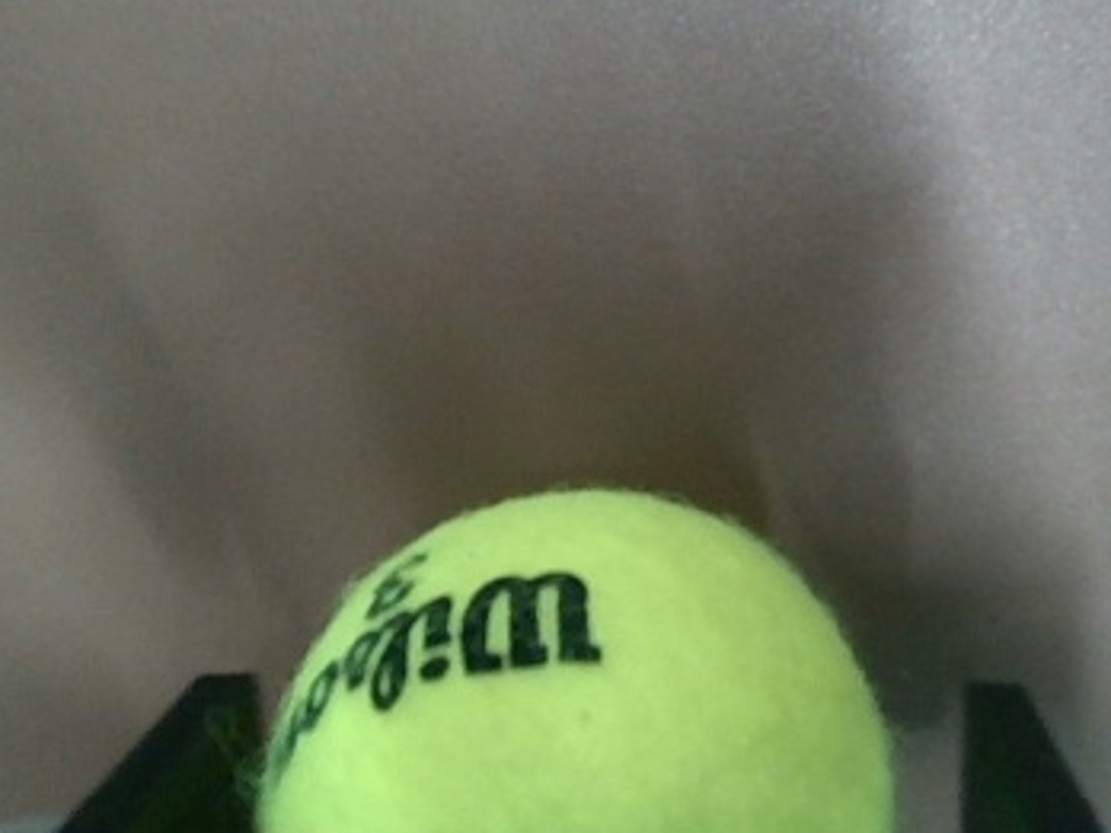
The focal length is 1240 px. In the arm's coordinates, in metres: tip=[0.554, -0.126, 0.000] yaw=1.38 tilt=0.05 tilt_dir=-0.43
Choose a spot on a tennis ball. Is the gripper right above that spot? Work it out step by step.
Tennis ball: pixel (576, 789)
Where the gripper would land: (626, 705)
Gap right in the image ≈ 0.000 m
Gap up in the image ≈ 0.022 m, after correcting for the viewing angle (in raw pixels, the point is below the landing spot)
Image right, in the arm's axes = (cos(yaw), sin(yaw)) = (cos(1.38), sin(1.38)) = (0.190, 0.982)
Image up, in the arm's axes = (-sin(yaw), cos(yaw)) = (-0.982, 0.190)
Move = gap right · image right + gap up · image up = 0.000 · (0.190, 0.982) + 0.022 · (-0.982, 0.190) = (-0.022, 0.004) m
Goal = tip + move = (0.554, -0.126) + (-0.022, 0.004) = (0.532, -0.122) m
Distance to move = √((-0.022)² + 0.004²) = 0.022 m
Lined up (within 0.02 m)? 0.022 ≥ 0.02, so no
